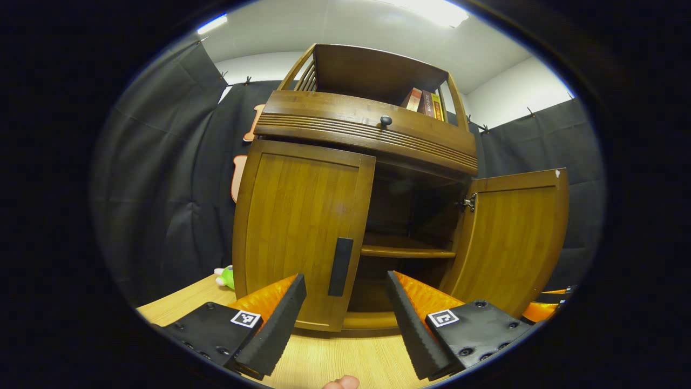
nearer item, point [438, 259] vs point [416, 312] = point [416, 312]
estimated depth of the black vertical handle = 0.302 meters
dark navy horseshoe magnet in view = false
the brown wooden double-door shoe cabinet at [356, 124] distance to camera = 0.350 meters
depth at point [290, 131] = 0.335 meters
